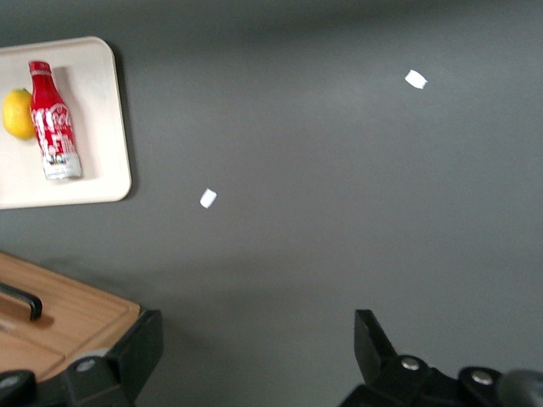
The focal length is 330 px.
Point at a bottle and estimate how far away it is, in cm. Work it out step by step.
Location: (49, 112)
Edge pixels: (38, 61), (64, 177)
Apparent size = √((64 − 38)² + (177 − 61)²) = 119 px
True size ≈ 18.4 cm
Depth = focal length × true size ÷ apparent size = 330 × 18.4 ÷ 119 = 51.0 cm
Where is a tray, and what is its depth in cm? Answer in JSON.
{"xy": [81, 63], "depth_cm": 54.2}
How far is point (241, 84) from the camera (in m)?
0.521
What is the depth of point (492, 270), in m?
0.522
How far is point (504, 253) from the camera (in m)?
0.517
